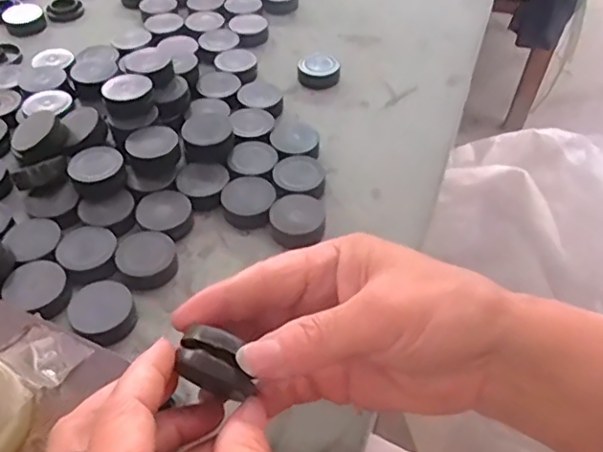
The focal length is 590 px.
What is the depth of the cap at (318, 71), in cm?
46.2
